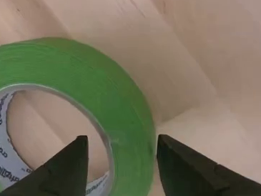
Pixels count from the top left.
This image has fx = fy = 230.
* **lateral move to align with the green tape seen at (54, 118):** 41 mm left
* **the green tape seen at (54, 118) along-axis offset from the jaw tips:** 38 mm
